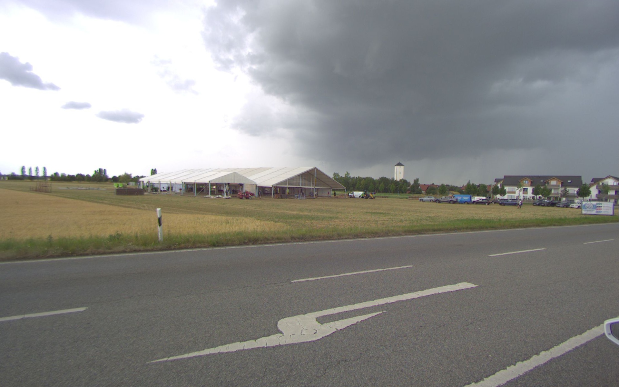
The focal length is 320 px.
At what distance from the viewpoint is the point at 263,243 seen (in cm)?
913

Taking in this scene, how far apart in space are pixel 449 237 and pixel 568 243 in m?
3.63

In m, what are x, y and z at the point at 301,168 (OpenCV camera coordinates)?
(-2.60, -6.56, 78.68)

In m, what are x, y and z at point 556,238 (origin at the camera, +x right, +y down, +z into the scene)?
(9.23, 1.54, 11.99)

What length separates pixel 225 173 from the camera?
65.7 metres

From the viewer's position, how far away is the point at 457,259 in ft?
24.8

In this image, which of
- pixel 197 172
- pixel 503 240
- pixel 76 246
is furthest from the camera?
pixel 197 172

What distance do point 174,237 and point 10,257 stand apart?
10.9 feet

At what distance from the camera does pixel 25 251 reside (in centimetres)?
705

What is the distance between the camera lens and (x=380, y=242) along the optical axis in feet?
32.3

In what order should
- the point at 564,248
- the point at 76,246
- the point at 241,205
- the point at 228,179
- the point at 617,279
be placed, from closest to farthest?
the point at 617,279 → the point at 76,246 → the point at 564,248 → the point at 241,205 → the point at 228,179

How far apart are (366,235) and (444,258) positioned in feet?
13.2

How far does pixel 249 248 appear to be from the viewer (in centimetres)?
854

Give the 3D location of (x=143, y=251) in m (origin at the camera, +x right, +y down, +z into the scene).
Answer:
(-4.12, 1.30, 7.78)

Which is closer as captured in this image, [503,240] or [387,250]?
[387,250]

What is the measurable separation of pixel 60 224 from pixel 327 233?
10617 mm

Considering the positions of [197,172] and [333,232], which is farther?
[197,172]

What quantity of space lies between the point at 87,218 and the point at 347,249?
1266 cm

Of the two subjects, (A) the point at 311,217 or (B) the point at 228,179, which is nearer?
(A) the point at 311,217

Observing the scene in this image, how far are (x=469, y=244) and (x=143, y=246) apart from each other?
936 cm

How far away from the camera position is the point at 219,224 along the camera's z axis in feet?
46.1

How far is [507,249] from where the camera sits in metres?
9.18

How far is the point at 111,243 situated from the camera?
7.95 m
